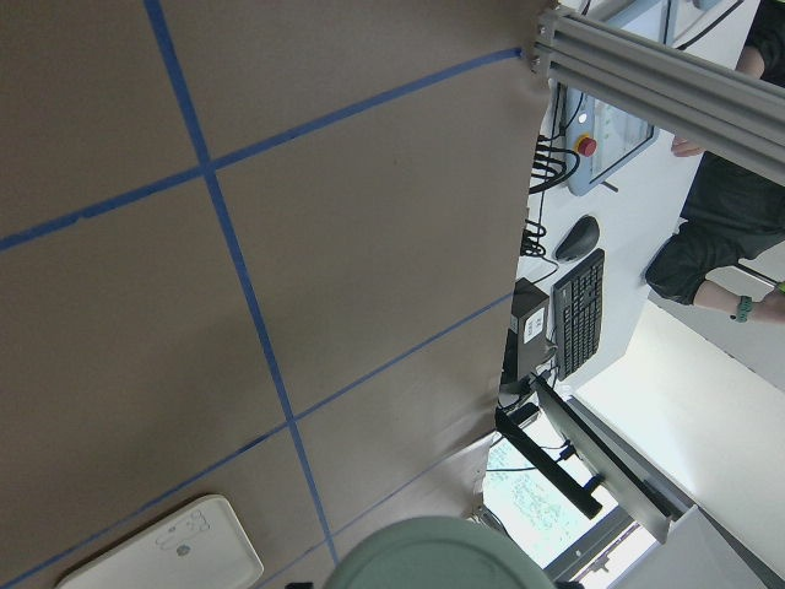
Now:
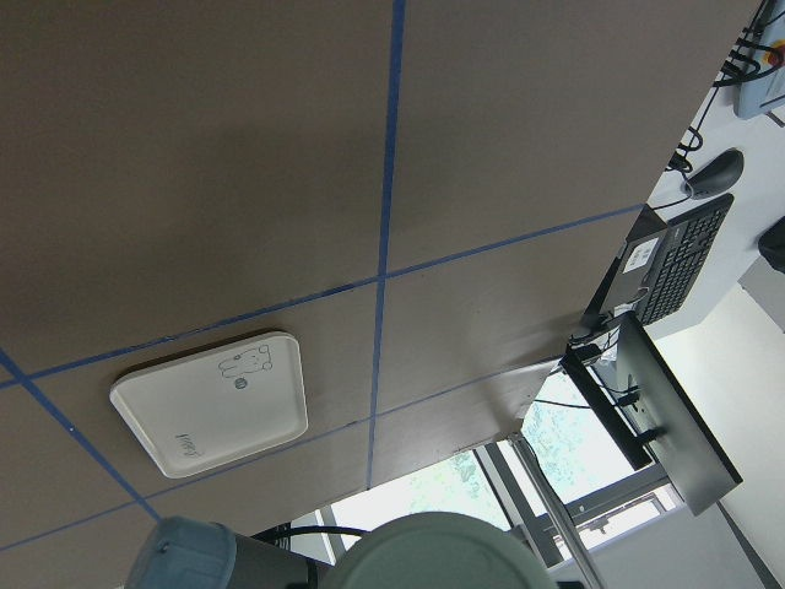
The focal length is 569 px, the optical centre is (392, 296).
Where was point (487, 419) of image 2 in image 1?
[447, 503]
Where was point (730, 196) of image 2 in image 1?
[600, 251]
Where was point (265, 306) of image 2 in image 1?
[186, 478]
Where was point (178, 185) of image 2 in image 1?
[73, 409]
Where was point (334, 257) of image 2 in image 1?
[239, 419]
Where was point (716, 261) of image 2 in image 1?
[614, 303]
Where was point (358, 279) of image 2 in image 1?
[269, 429]
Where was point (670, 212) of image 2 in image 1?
[549, 281]
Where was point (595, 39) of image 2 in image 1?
[409, 197]
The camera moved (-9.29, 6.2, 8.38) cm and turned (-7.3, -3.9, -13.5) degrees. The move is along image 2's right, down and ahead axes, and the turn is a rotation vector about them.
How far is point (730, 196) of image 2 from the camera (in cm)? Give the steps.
Match in image 1: (600, 251)
Lens distortion: small
Without the rotation = (600, 251) rotated by (7.3, 3.9, 13.5) degrees = (662, 232)
Shift in x = 662 - 730 = -68 px
Pixels from centre = 662 - 392 = 270 px
Depth = (focal length × move right - pixels from centre × move ahead) / shift = (569 × (-9.29) - 270 × 8.38) / (-68) = (-5286.01 - 2262.6) / (-68) = -7548.61 / (-68) = 111.0 cm
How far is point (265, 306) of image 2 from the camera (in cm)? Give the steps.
Match in image 1: (186, 478)
Lens distortion: small
Without the rotation = (186, 478) rotated by (7.3, 3.9, 13.5) degrees = (207, 353)
Shift in x = 207 - 265 = -58 px
Pixels from centre = 207 - 392 = -185 px
Depth = (focal length × move right - pixels from centre × move ahead) / shift = (569 × (-9.29) - (-185) × 8.38) / (-58) = (-5286.01 - (-1550.3)) / (-58) = -3735.71 / (-58) = 64.4 cm
